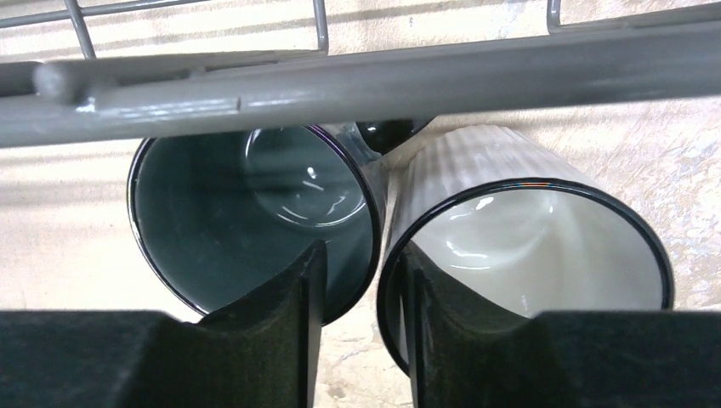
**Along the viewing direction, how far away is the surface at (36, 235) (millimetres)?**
Looks like 254 millimetres.

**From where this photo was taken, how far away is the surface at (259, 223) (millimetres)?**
That's 199 millimetres.

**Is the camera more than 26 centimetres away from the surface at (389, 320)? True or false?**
false

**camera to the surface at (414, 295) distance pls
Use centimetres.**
It's about 10.6 centimetres away.

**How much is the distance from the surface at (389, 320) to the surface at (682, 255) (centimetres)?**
approx 18.1 centimetres

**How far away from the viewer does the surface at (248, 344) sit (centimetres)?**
About 5.3 centimetres from the camera.

